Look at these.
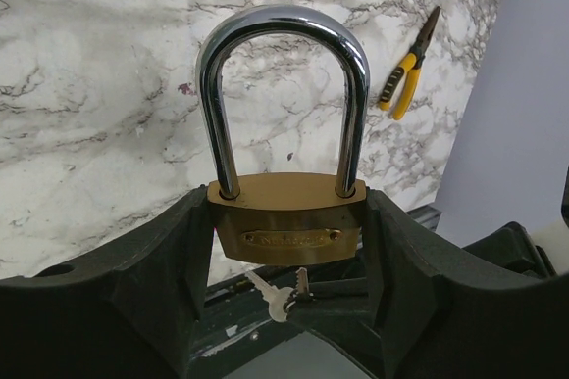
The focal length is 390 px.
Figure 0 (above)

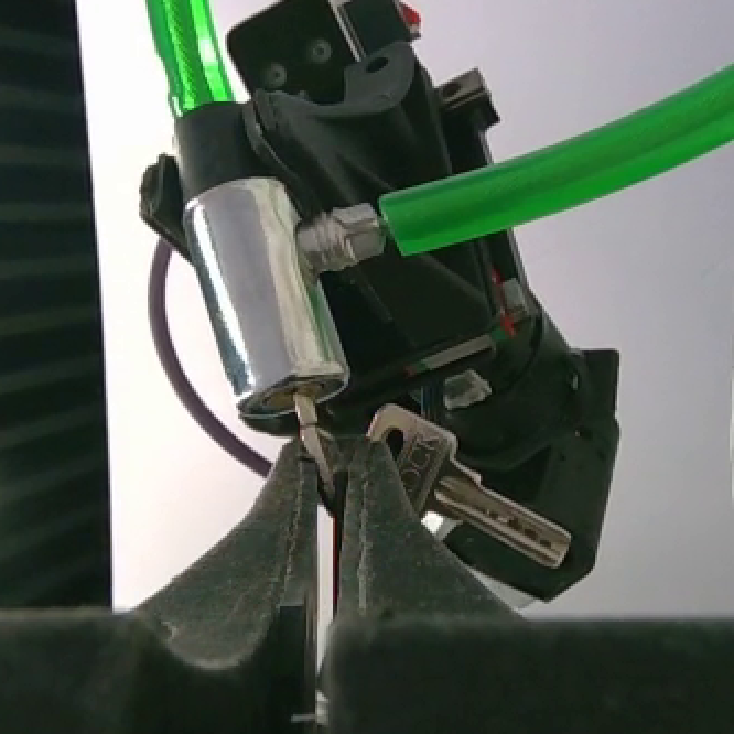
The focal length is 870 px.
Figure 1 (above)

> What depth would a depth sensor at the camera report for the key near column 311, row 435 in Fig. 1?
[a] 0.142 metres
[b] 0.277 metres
[a]
